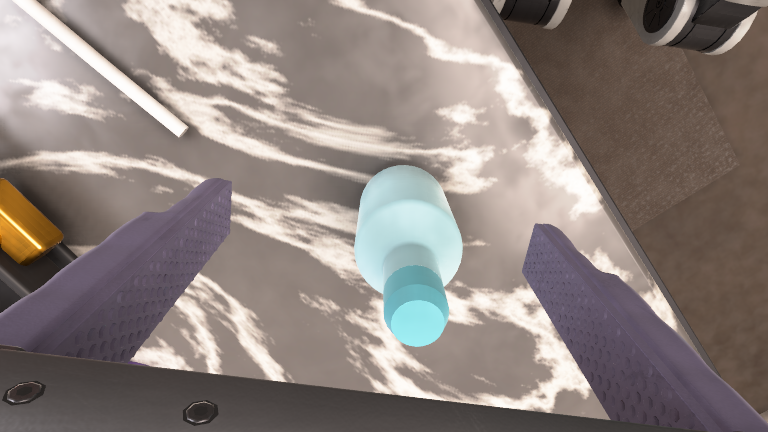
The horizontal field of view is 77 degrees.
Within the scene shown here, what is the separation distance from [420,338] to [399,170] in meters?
0.139

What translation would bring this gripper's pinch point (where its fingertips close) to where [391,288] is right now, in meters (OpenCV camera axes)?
(0.004, 0.026, -0.002)

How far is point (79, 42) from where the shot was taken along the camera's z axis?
0.297 m

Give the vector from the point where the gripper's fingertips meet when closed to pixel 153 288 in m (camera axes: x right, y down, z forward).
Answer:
(-0.063, 0.015, -0.075)

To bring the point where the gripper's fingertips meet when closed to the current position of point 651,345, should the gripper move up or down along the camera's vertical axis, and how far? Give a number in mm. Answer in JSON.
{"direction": "down", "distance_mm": 28}

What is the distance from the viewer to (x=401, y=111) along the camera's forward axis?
32.2 centimetres

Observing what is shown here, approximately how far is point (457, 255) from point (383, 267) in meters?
0.044

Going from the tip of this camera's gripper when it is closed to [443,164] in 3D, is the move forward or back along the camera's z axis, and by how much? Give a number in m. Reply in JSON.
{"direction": "forward", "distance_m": 0.126}

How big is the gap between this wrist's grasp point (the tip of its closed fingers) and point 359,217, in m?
0.077

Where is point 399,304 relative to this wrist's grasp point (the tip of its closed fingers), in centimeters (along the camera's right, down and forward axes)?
(0.7, 3.1, -1.3)

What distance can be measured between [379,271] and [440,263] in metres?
0.032

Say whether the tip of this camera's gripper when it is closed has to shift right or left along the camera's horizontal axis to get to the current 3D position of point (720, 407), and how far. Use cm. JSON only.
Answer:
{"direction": "right", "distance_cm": 7.3}

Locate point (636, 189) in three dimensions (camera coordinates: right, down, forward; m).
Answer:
(0.654, -0.069, 1.249)

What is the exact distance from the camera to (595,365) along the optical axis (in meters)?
0.142

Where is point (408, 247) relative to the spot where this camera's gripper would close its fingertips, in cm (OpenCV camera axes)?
(1.3, 1.0, 2.7)

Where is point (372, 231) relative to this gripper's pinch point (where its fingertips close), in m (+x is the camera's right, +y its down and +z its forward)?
(-0.005, 0.003, 0.044)

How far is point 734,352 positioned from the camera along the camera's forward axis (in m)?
1.436

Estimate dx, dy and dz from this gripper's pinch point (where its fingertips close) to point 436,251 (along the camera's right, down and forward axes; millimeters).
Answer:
(27, 13, 36)

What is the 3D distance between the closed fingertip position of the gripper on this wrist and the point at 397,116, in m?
0.136

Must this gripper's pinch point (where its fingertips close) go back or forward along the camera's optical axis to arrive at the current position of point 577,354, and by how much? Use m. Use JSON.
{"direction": "back", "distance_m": 0.054}
